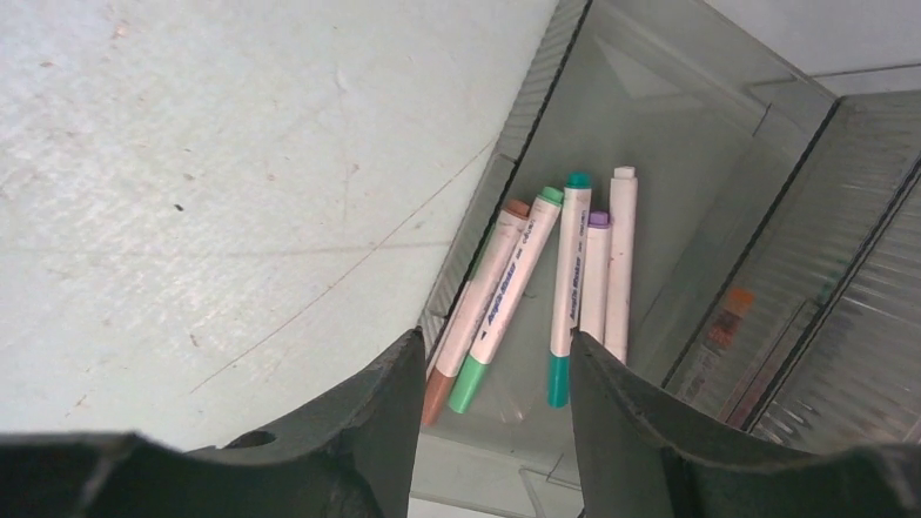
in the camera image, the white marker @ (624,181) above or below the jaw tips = above
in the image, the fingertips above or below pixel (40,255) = below
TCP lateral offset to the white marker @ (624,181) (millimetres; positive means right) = 61
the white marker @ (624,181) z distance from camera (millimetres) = 244
